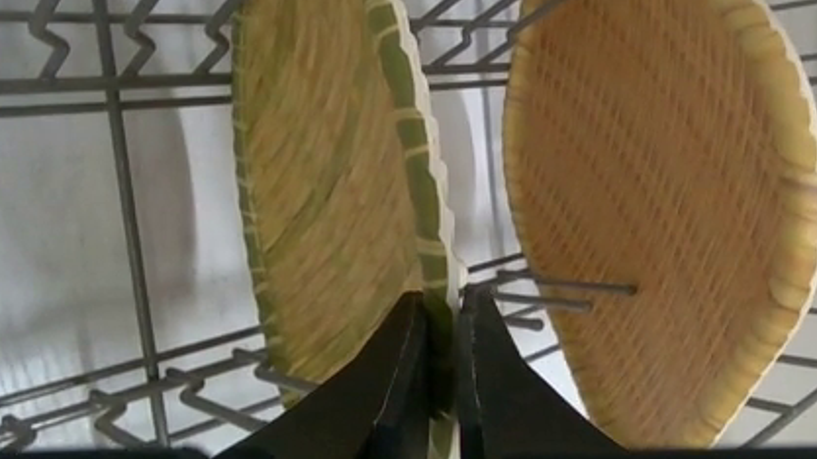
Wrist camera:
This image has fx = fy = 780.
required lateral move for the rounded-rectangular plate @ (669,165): right
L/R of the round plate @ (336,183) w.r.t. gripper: left
